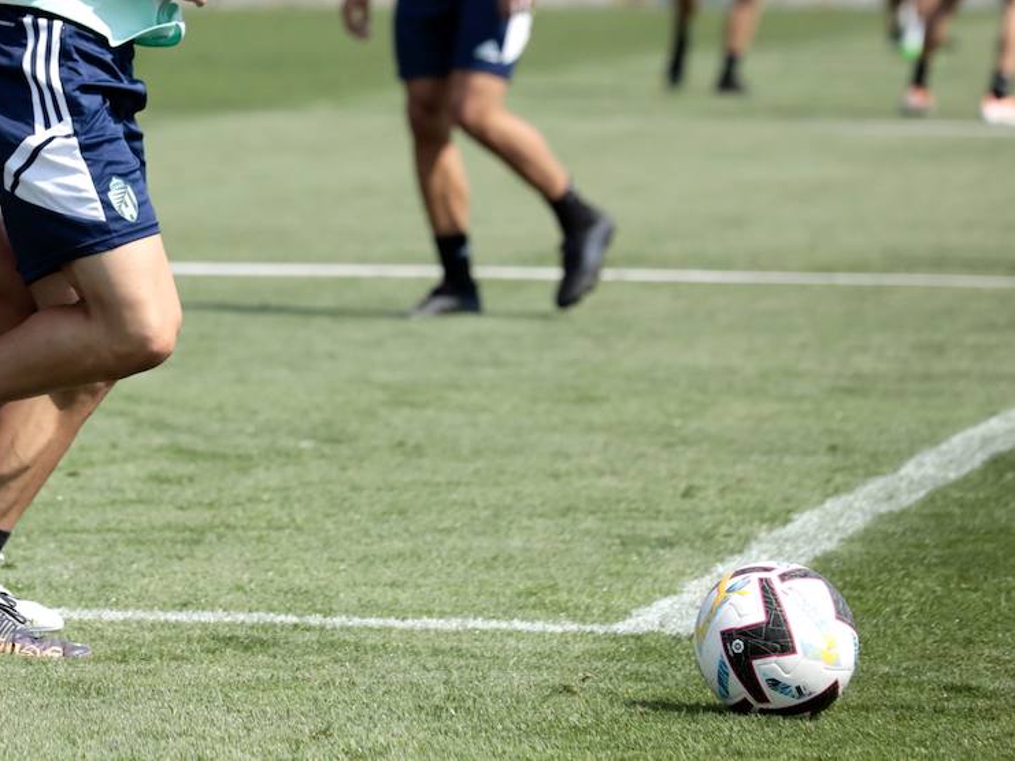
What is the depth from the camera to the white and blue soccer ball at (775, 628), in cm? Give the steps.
Edge pixels: (693, 638), (858, 638)
Physical span parallel to the image plane ≈ 25.7 cm
Apparent span = 858 − 693 = 165 px
Focal length ≈ 5660 px
Distance = focal length × physical span / apparent span = 5660 × 25.7 / 165 = 881.6 cm
